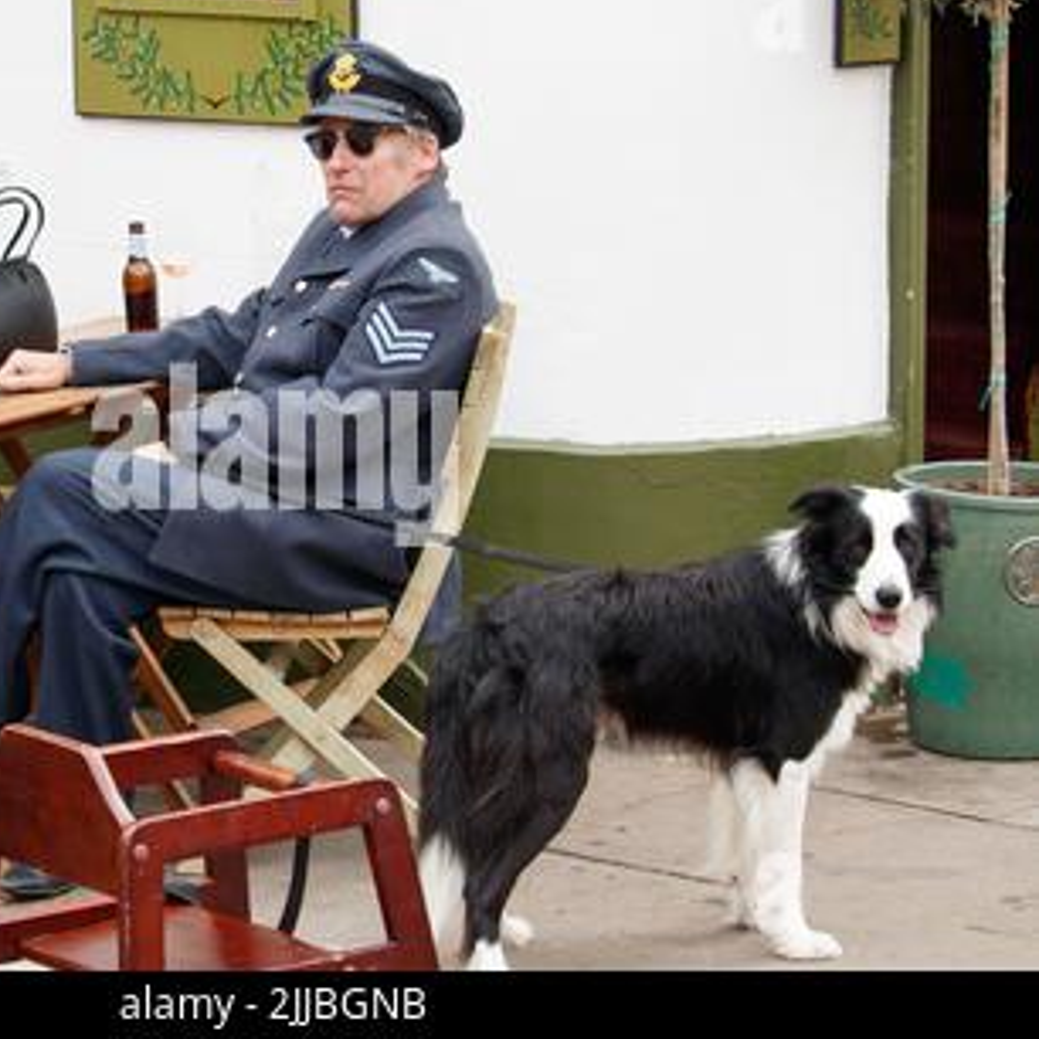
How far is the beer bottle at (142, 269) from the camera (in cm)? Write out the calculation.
Endpoints: (136, 220), (142, 332)
Physical span: about 22.9 cm
Apparent span = sqrt((142 - 136)^2 + (332 - 220)^2) = 112 px
Focal length: about 3090 px
Depth = focal length * physical span / apparent span = 3090 * 22.9 / 112 = 631.8 cm
